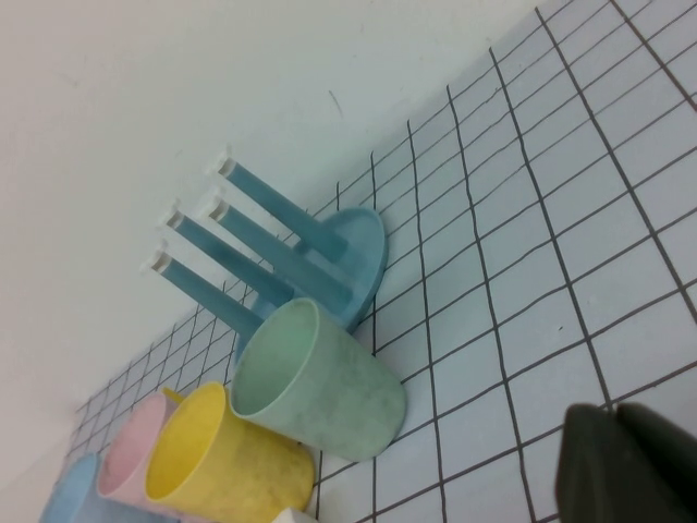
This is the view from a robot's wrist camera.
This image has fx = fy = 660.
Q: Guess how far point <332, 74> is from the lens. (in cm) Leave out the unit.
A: 58.5
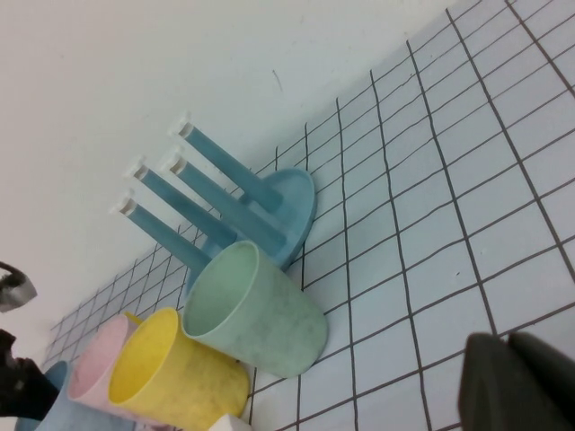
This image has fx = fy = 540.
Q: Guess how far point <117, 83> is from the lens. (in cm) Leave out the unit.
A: 61.5
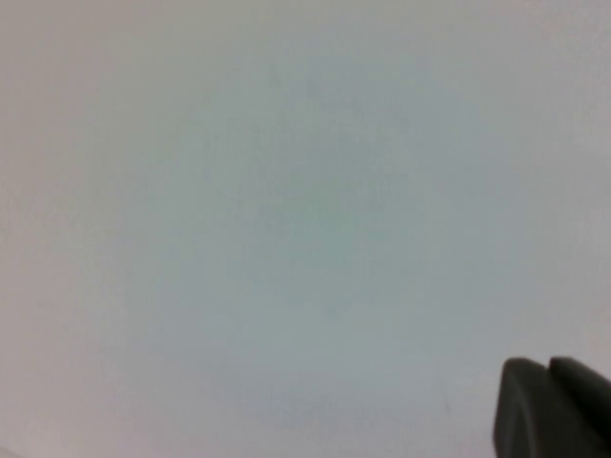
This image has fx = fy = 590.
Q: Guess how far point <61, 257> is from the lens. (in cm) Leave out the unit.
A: 56.1
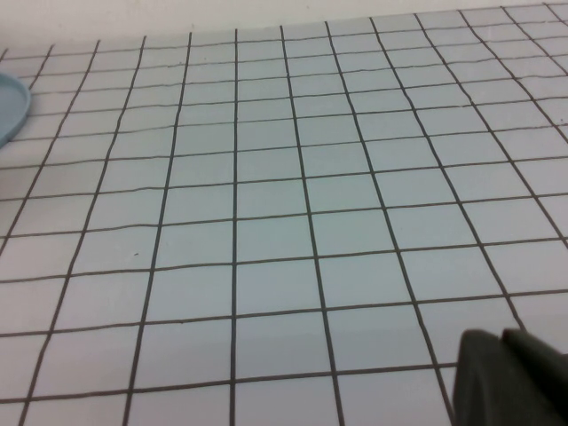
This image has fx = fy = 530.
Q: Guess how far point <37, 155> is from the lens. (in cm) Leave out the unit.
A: 39.1
